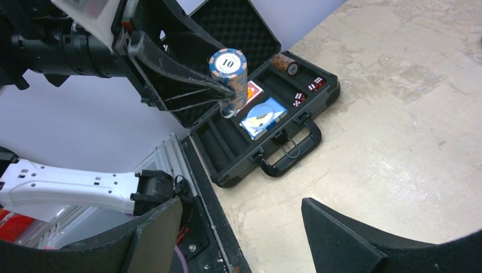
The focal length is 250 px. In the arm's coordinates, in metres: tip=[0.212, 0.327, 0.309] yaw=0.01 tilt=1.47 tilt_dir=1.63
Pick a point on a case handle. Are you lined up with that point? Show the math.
Case handle: pixel (275, 170)
Going straight down, the gripper lands: below the picture
Offset right in the picture ≈ -0.076 m
Offset up in the picture ≈ 0.205 m
Picture right, in the arm's axes = (cos(yaw), sin(yaw)) = (cos(0.01), sin(0.01)) = (1.000, 0.010)
Picture up, in the arm's axes = (-sin(yaw), cos(yaw)) = (-0.010, 1.000)
Move = offset right × picture right + offset up × picture up = -0.076 × (1.000, 0.010) + 0.205 × (-0.010, 1.000) = (-0.078, 0.204) m
Goal = tip + move = (0.212, 0.327) + (-0.078, 0.204) = (0.134, 0.531) m
Distance to move = √((-0.078)² + 0.204²) = 0.218 m
Lined up (within 0.02 m)? 0.218 ≥ 0.02, so no
